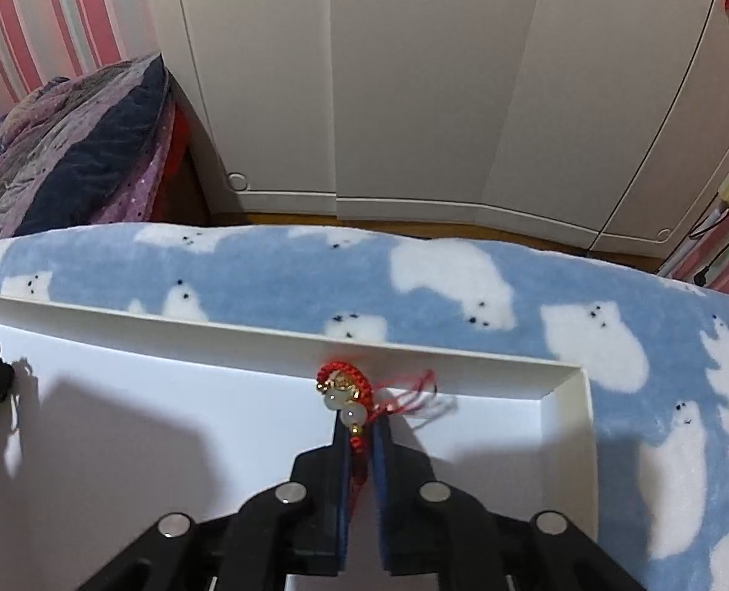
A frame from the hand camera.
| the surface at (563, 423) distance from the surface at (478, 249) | 3.7 in |
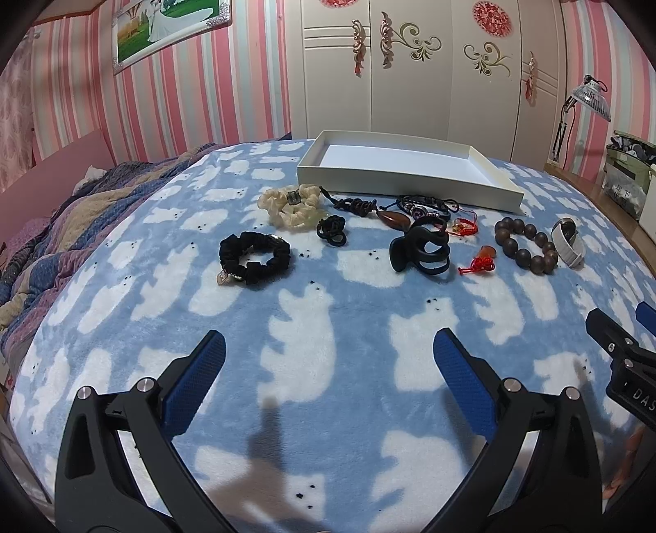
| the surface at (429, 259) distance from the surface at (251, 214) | 8.0 in |
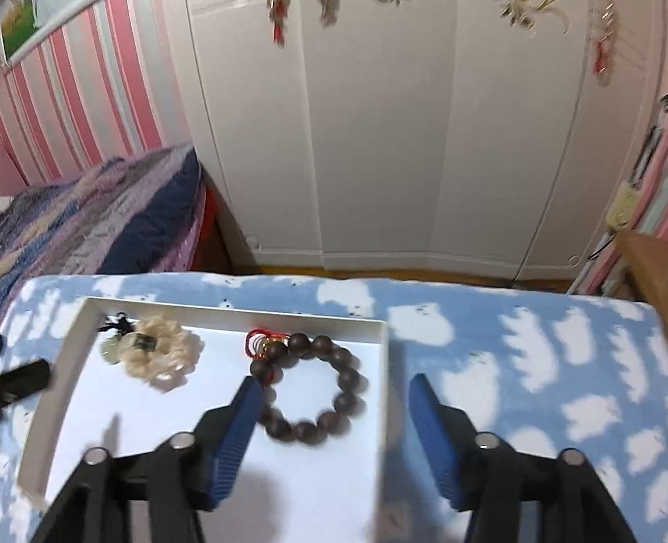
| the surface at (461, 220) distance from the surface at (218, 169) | 33.5 in |
